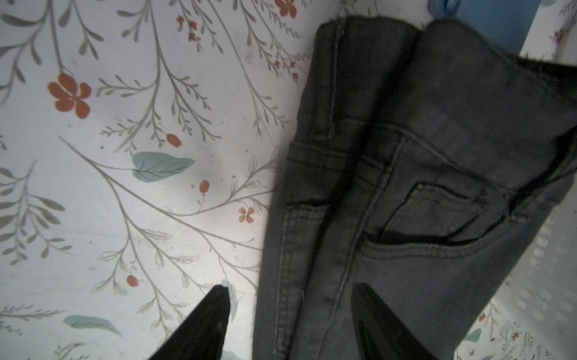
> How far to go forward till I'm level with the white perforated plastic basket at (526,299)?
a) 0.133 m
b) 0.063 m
b
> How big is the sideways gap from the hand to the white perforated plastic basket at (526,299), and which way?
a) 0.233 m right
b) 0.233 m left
a
